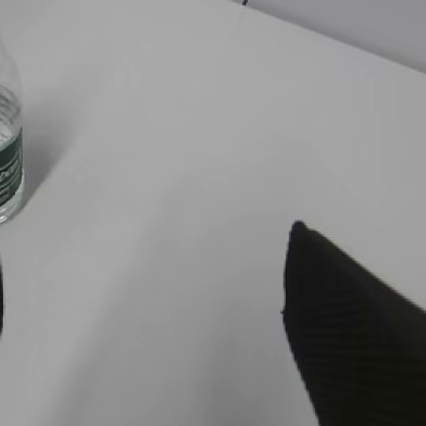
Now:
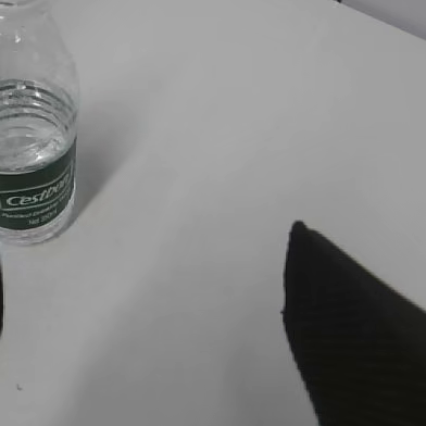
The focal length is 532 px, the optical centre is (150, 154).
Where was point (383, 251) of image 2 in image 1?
[289, 209]
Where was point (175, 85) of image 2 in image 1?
[106, 83]
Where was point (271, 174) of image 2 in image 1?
[194, 153]
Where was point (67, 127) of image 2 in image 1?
[12, 121]
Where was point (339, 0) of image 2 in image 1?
[244, 3]
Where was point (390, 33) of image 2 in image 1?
[291, 27]
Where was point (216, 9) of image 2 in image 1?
[139, 14]
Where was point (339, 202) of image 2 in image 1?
[252, 172]
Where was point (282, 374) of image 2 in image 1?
[210, 313]
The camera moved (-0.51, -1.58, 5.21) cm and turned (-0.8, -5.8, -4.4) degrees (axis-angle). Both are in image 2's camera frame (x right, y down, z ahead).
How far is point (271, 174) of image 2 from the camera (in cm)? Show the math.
Match in image 1: (194, 153)
Lens distortion: small
With the camera's turn undone = (194, 153) rotated by (0.8, 5.8, 4.4) degrees = (249, 151)
Shift in y = 151 - 174 = -23 px
Pixels from centre = 151 - 154 = -3 px
Depth = (focal length * move down - pixels from centre * move ahead) / shift = (532 * (-1.58) - (-3) * 5.21) / (-23) = (-840.56 - (-15.63)) / (-23) = -824.93 / (-23) = 35.9 cm
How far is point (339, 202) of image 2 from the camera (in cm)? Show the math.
Match in image 1: (252, 172)
Lens distortion: small
With the camera's turn undone = (252, 172) rotated by (0.8, 5.8, 4.4) degrees = (308, 175)
Shift in x = 308 - 339 = -31 px
Pixels from centre = 308 - 150 = 158 px
Depth = (focal length * move right - pixels from centre * move ahead) / shift = (532 * (-0.51) - 158 * 5.21) / (-31) = (-271.32 - 823.18) / (-31) = -1094.5 / (-31) = 35.3 cm
